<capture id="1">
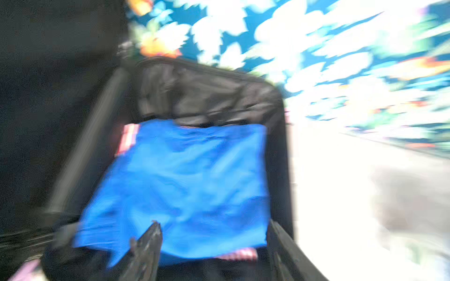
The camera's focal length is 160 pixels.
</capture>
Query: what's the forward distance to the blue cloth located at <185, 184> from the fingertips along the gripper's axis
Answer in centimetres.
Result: approximately 16.1 centimetres
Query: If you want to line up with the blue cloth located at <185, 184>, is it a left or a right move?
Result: left
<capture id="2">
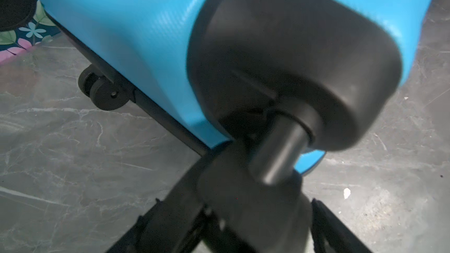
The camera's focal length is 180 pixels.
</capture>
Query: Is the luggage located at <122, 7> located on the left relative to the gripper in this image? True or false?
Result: true
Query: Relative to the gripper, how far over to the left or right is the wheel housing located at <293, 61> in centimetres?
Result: 1.7 centimetres to the right
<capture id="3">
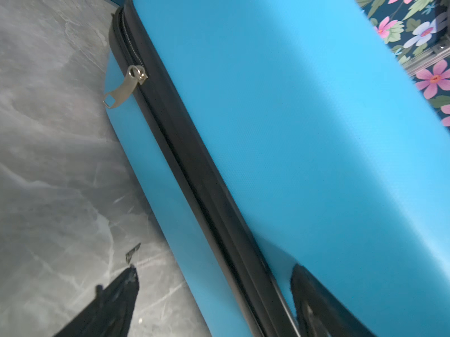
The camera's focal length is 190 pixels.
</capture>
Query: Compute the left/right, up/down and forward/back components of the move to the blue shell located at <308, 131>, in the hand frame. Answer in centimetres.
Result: 3.9 centimetres to the right / 6.6 centimetres up / 1.5 centimetres forward
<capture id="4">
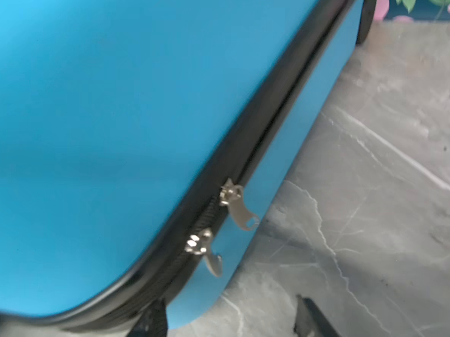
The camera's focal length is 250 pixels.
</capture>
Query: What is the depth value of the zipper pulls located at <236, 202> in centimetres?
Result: approximately 12.6 centimetres
